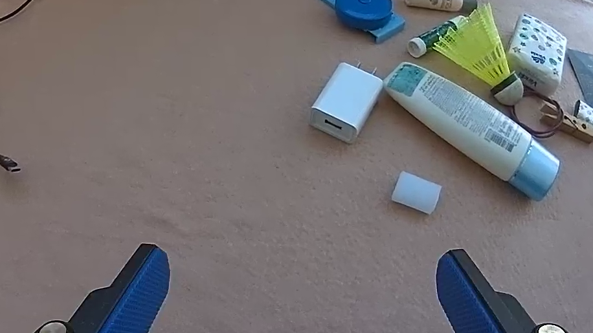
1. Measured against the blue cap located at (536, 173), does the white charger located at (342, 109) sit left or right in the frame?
Left.
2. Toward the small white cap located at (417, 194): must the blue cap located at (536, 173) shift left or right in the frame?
Left.
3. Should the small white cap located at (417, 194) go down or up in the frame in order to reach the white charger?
Up.
